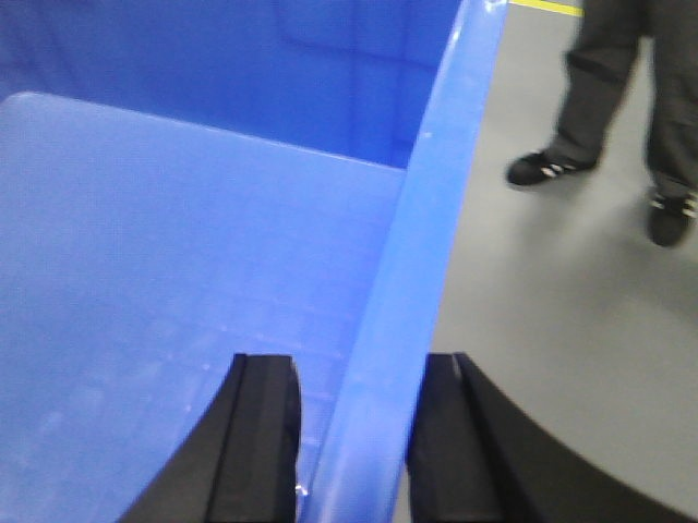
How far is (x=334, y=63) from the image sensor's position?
0.950 feet

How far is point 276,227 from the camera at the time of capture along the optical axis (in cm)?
31.5

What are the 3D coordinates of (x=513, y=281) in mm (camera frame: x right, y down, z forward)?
(353, 84, 1139)

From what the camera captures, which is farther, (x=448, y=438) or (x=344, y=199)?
(x=344, y=199)

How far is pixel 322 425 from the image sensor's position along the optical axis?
271 millimetres

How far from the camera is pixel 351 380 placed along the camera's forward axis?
11.0 centimetres

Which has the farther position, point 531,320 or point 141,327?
point 531,320

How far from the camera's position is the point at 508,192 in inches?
51.60

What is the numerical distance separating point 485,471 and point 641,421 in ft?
3.67

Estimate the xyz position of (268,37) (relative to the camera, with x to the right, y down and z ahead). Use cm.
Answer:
(-4.2, -11.2, 29.6)

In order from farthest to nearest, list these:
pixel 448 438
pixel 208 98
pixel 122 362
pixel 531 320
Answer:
pixel 531 320, pixel 208 98, pixel 122 362, pixel 448 438

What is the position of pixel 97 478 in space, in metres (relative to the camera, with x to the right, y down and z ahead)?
(-0.113, 0.108, 0.246)

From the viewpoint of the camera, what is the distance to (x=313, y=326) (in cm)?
29.2

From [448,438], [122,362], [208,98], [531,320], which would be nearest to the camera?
[448,438]

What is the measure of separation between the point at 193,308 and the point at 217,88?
5.22 inches

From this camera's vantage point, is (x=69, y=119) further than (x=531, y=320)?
No

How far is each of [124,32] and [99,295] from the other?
156 millimetres

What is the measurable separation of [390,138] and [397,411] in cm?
24.7

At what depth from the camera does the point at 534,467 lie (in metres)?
0.07

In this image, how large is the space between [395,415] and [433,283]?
1.17 inches

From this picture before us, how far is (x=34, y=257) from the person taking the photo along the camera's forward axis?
29.8 centimetres

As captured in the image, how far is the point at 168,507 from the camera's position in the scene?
0.230 feet

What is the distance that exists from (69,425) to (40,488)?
30 mm
